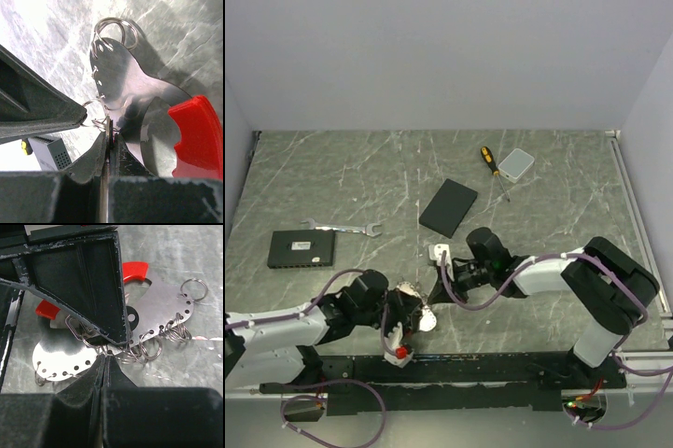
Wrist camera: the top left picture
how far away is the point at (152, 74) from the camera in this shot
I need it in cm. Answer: 12.2 cm
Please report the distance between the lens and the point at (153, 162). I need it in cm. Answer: 15.5 cm
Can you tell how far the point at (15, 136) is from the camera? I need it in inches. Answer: 5.3 in
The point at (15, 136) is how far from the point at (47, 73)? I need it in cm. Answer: 15.0 cm
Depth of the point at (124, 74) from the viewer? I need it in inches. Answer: 4.8 in
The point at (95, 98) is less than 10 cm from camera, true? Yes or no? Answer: No
